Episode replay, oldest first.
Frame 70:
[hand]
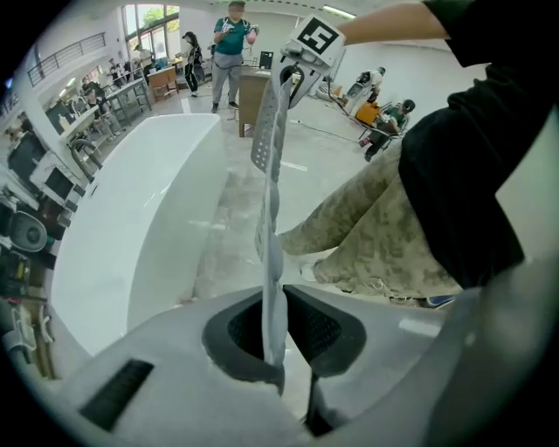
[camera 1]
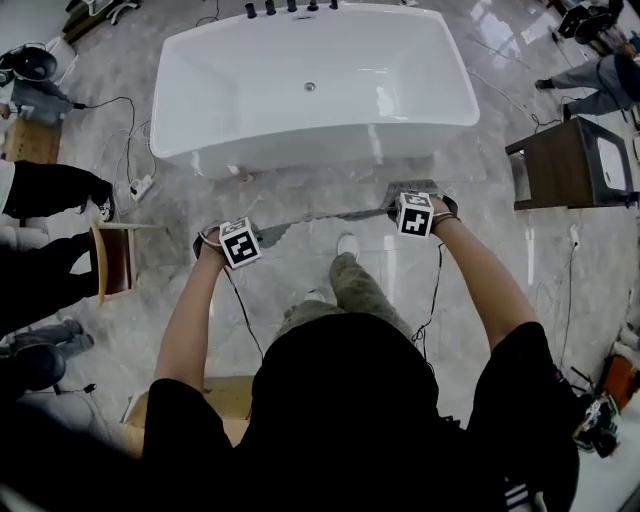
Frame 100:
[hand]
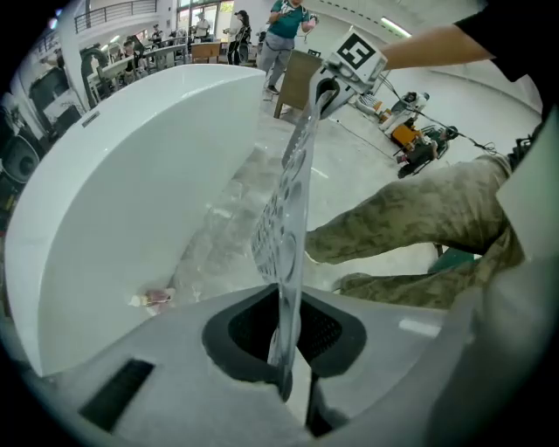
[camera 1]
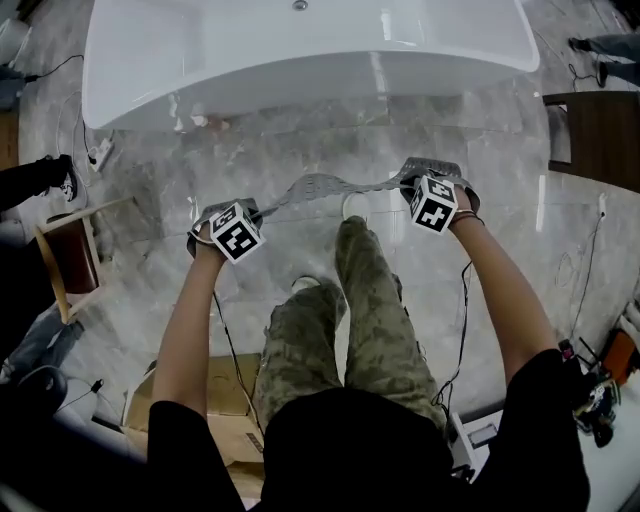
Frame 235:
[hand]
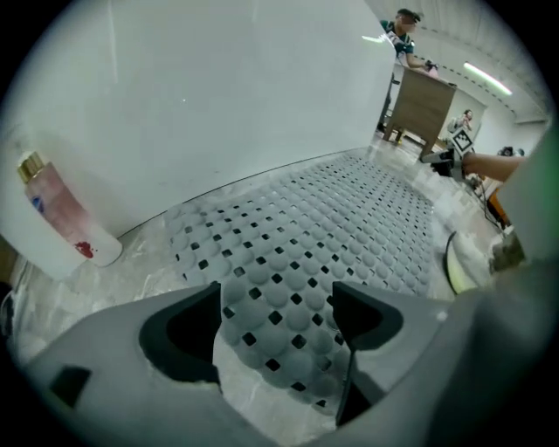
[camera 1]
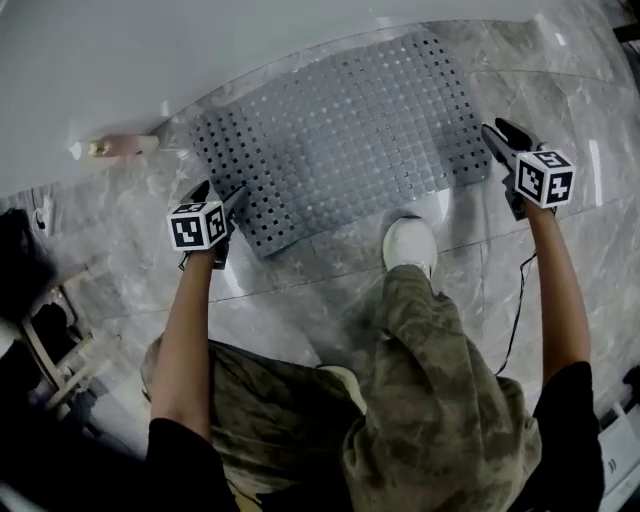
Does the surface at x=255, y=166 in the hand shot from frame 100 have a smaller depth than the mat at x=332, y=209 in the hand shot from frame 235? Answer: No
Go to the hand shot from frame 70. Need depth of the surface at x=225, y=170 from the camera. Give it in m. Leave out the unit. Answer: 1.08
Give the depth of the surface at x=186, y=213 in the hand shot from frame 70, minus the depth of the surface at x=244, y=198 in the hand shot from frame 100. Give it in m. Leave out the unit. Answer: -0.17
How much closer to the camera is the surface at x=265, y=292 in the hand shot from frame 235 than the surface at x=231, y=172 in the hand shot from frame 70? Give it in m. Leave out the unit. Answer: 1.07
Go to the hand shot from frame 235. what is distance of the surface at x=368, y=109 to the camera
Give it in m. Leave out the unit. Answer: 0.37
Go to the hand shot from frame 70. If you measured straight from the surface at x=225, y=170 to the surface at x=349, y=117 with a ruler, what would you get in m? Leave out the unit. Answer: 3.60
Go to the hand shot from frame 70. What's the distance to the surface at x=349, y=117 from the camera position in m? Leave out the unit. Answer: 2.70
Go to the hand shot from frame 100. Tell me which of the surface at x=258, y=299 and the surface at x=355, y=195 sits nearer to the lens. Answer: surface at x=258, y=299
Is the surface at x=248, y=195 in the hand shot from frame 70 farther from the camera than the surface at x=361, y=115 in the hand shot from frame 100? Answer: No
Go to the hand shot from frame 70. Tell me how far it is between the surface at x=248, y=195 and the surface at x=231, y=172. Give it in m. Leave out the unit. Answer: 0.34
